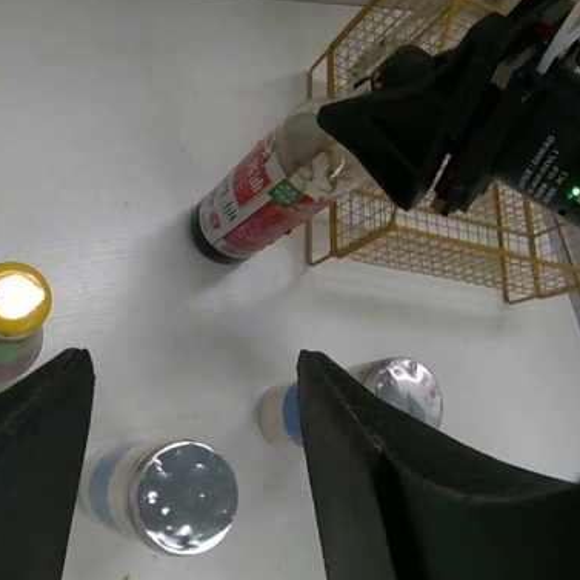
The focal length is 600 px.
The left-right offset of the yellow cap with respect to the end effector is 3.3 inches left.
